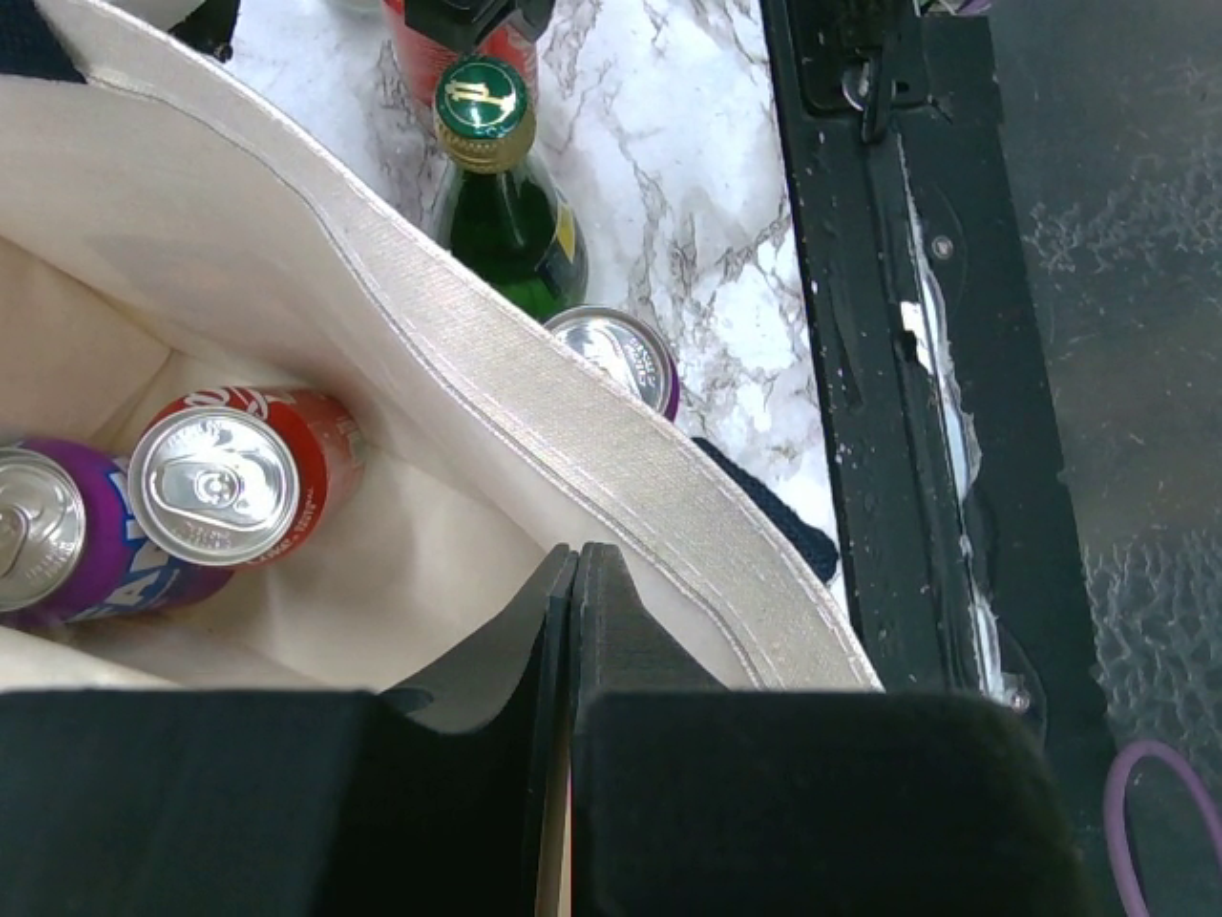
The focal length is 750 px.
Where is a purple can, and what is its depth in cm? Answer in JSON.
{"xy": [46, 537], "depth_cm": 24.3}
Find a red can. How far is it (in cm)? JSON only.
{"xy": [237, 478], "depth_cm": 24.9}
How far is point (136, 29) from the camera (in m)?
0.13
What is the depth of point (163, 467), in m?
0.25
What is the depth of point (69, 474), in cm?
24.9
